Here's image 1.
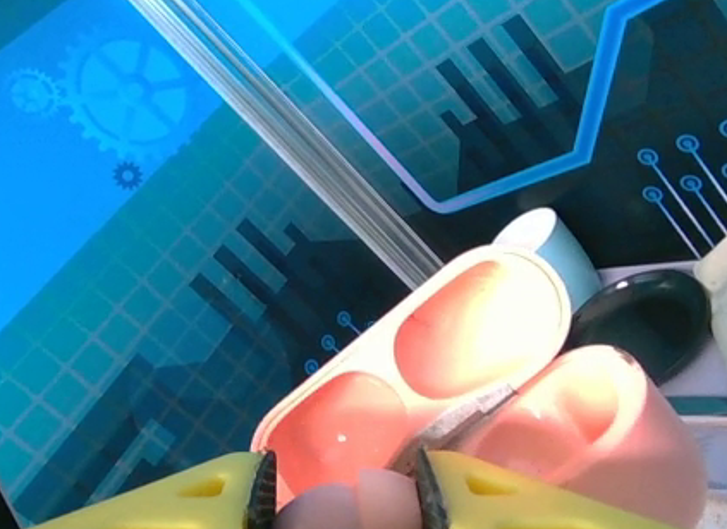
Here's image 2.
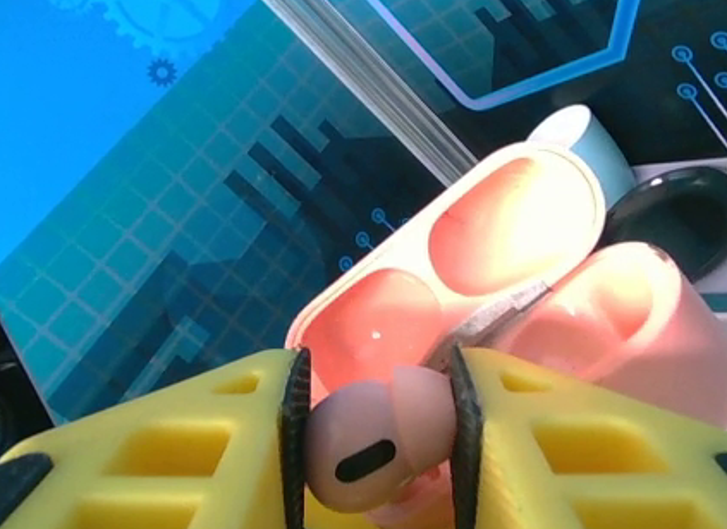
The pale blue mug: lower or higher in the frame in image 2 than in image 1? higher
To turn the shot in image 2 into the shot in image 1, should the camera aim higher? yes
